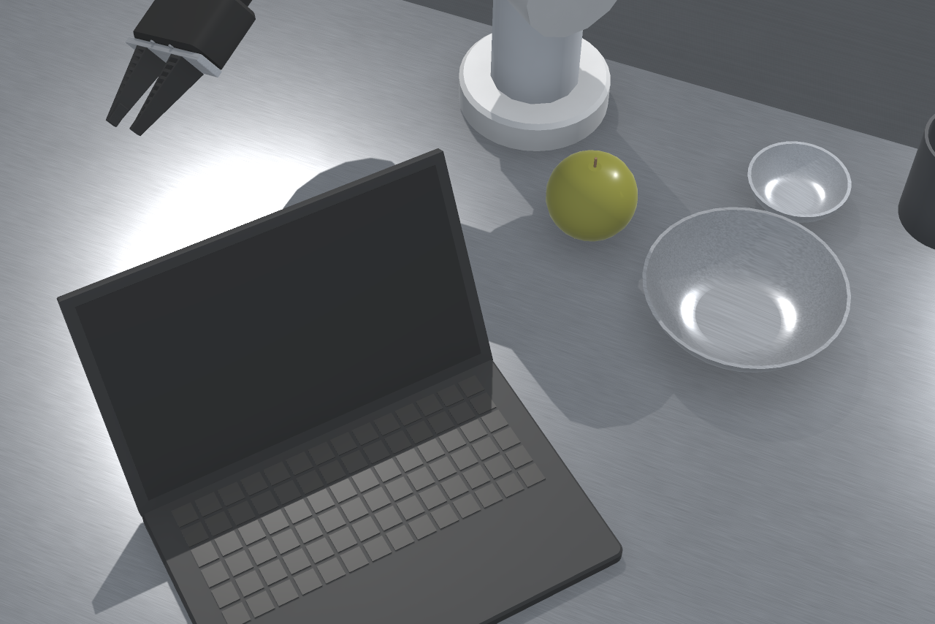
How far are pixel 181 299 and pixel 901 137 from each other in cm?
106.8

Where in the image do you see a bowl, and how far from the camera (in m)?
[746, 289], 1.306 m

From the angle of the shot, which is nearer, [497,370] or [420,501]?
[420,501]

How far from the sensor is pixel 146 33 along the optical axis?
3.987ft

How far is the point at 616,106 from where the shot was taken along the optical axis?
1446mm

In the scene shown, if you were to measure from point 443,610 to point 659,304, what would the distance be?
0.326 metres

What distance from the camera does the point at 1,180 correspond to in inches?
54.23

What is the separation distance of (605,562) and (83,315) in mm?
419

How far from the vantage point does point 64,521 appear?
1164mm

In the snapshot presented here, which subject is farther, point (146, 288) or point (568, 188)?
point (568, 188)

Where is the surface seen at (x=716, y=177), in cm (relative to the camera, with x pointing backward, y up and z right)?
(-139.1, 12.2, 22.6)

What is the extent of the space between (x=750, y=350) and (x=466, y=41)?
0.444 m

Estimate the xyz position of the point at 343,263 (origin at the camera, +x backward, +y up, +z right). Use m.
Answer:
(-1.157, 0.037, -0.094)

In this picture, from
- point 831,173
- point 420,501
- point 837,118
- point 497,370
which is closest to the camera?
point 420,501

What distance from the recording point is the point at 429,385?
123.0 cm

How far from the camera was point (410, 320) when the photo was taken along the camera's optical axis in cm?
120.0

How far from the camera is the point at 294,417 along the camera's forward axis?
1.184 m

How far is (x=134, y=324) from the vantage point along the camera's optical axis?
1.099 m
